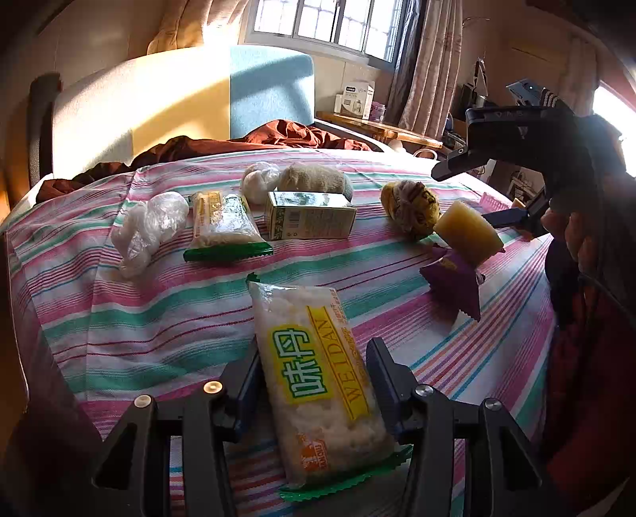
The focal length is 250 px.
farther one between the spot at pixel (211, 389) and the spot at pixel (337, 135): The spot at pixel (337, 135)
the spot at pixel (163, 137)–the spot at pixel (250, 191) distance: 757 mm
nearer to lens (the spot at pixel (312, 211) / the spot at pixel (163, 137)): The spot at pixel (312, 211)
closer to viewer the spot at pixel (436, 208) vs the spot at pixel (196, 292): The spot at pixel (196, 292)
the spot at pixel (250, 191) camera depth: 212 mm
